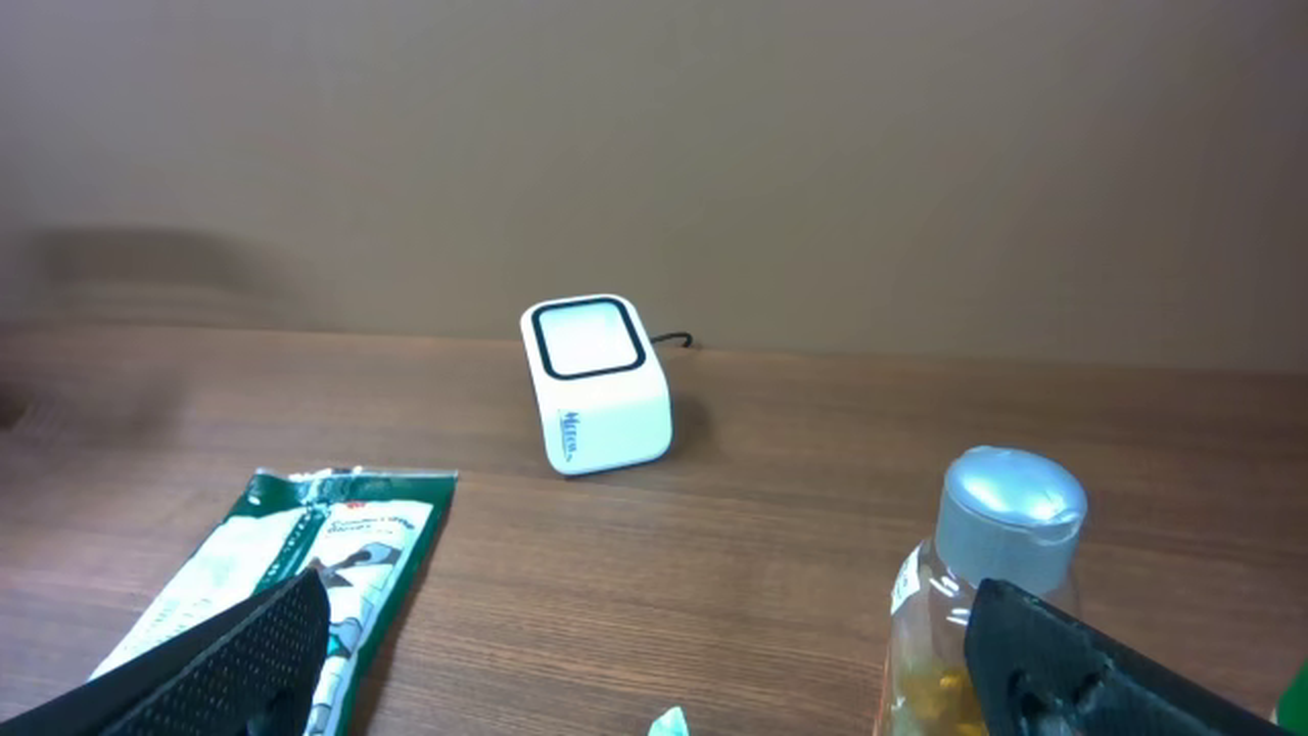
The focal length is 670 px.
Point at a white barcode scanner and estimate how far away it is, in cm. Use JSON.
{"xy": [597, 375], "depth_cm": 44.8}
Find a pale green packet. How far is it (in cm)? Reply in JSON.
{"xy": [348, 522], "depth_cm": 38.9}
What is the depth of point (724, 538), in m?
0.39
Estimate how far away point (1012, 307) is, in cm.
56.6
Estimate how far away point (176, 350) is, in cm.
69.8
